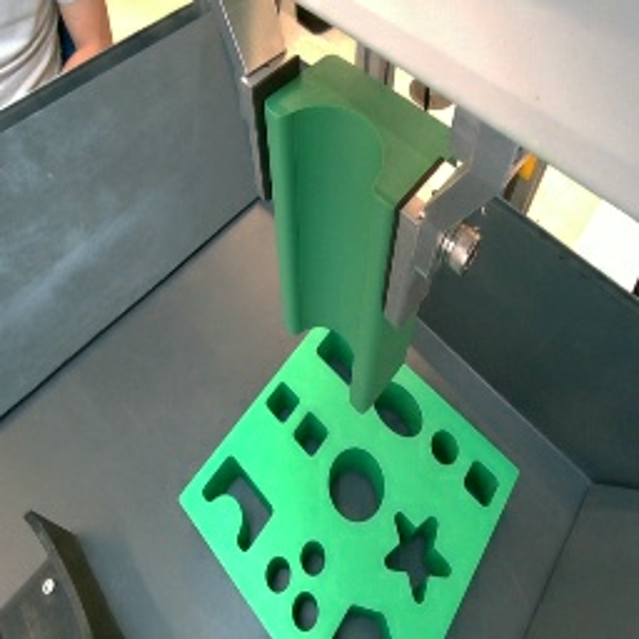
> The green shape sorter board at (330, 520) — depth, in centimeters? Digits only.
35.5
